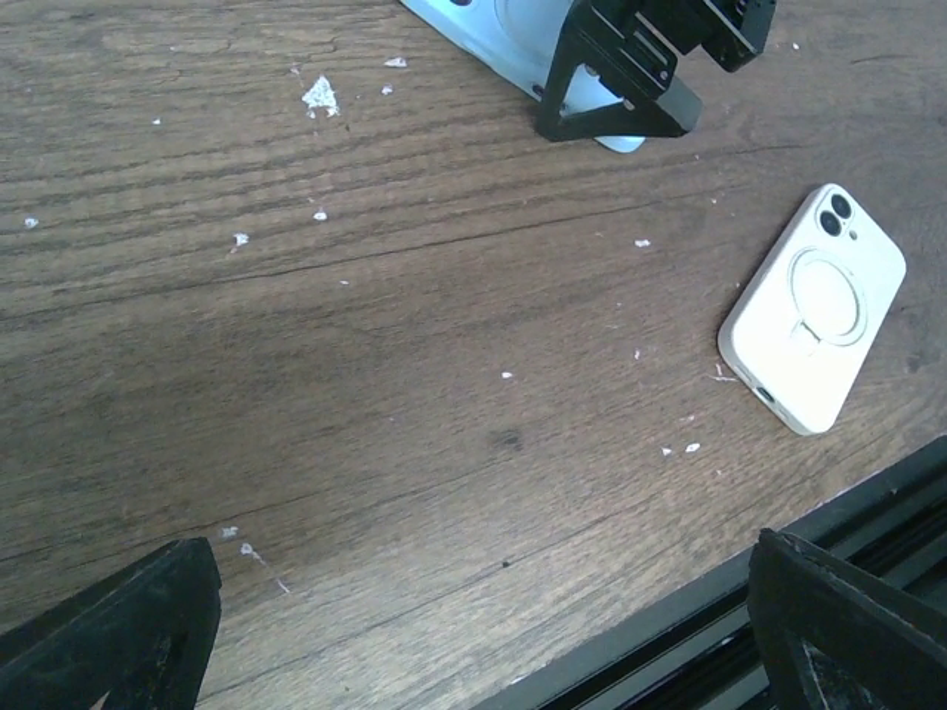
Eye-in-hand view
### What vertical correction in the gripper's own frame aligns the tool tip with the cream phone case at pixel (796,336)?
Down by 1.7 in.

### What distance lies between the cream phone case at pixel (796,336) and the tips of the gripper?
Roughly 10.6 in.

